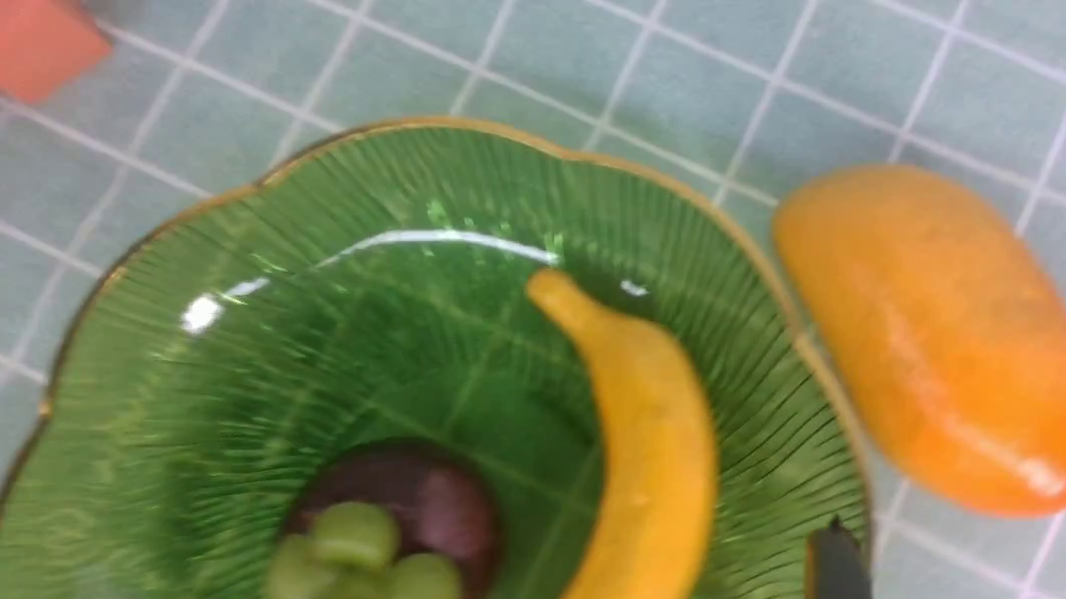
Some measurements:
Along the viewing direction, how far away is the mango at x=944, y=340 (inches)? 10.1 in
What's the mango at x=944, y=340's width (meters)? 0.066 m
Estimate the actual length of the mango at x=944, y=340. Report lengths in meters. 0.114 m
